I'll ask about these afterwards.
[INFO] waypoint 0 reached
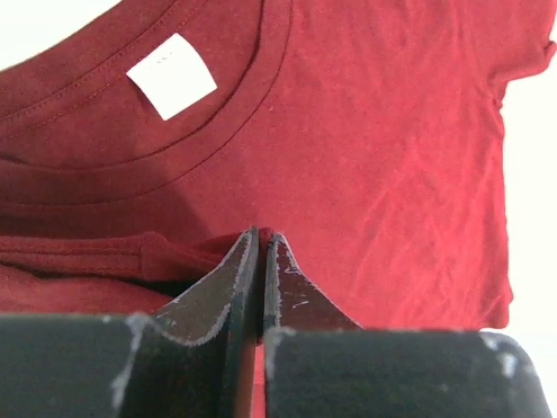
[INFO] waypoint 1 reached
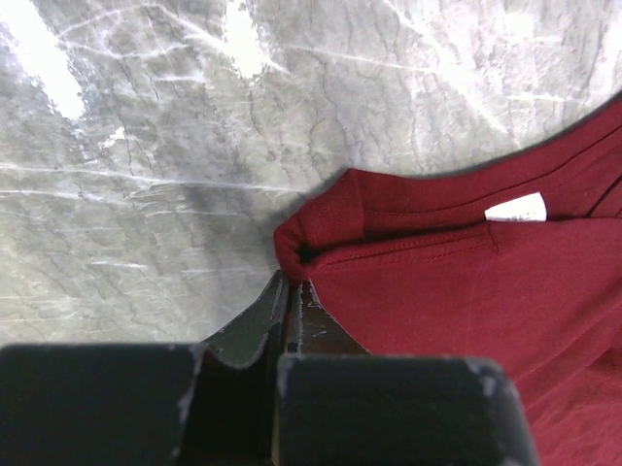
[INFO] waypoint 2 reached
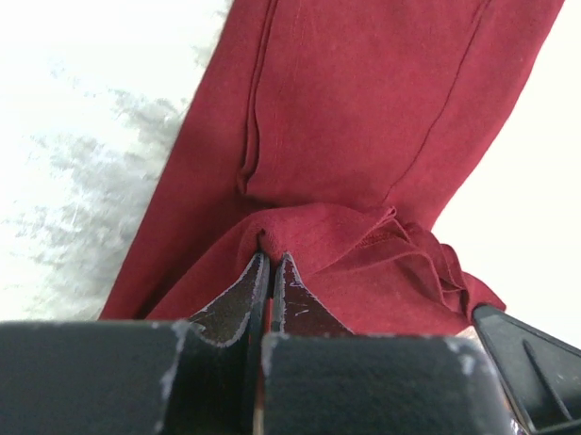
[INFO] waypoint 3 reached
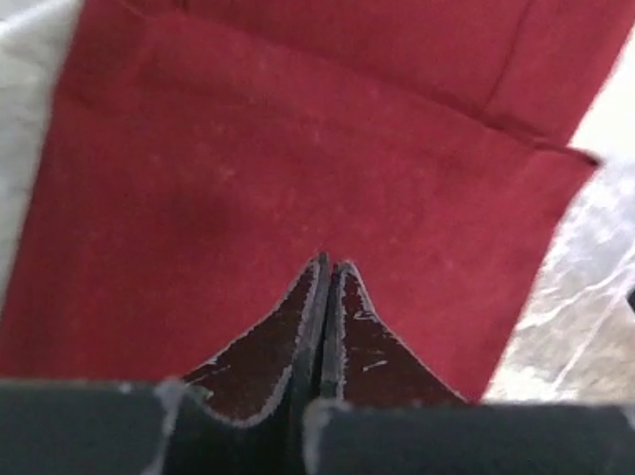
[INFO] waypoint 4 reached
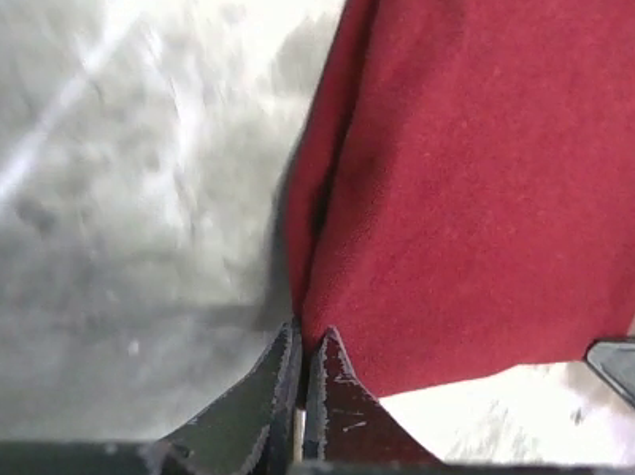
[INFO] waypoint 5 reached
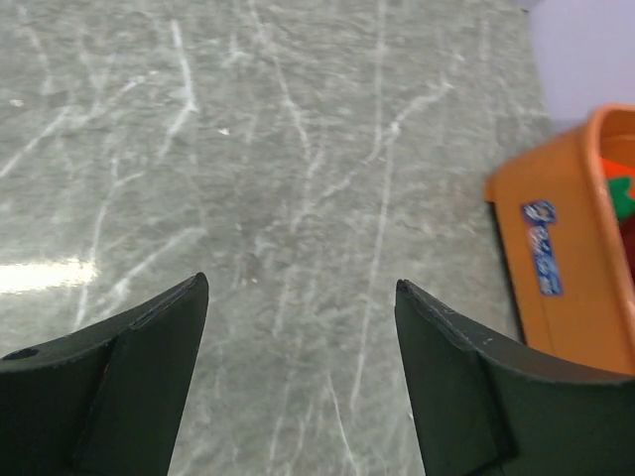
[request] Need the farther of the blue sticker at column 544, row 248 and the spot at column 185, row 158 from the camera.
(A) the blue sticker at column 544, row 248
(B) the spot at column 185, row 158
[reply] (A) the blue sticker at column 544, row 248
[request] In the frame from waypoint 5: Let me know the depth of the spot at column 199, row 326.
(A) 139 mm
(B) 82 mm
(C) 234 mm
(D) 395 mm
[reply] (A) 139 mm
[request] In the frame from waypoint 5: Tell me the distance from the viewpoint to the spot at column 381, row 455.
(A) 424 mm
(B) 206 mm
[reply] (A) 424 mm
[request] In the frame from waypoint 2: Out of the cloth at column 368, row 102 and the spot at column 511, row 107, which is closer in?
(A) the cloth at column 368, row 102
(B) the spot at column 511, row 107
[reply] (A) the cloth at column 368, row 102
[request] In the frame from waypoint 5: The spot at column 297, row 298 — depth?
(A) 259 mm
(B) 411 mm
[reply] (B) 411 mm
